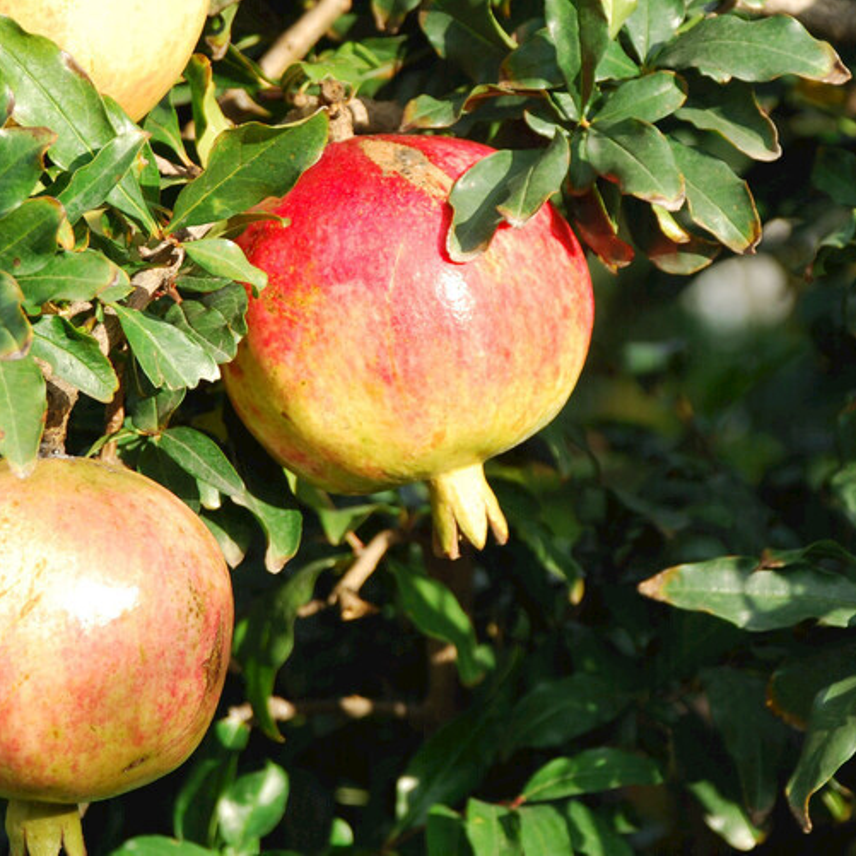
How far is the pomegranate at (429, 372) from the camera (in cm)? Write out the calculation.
Endpoints: (447, 137), (447, 557)
Actual size ≈ 8.6 cm
Size in the image = 557 - 137 = 420 px
Focal length ≈ 9610 px
Distance from the camera = focal length × actual size / size in the image = 9610 × 8.6 / 420 = 196.8 cm
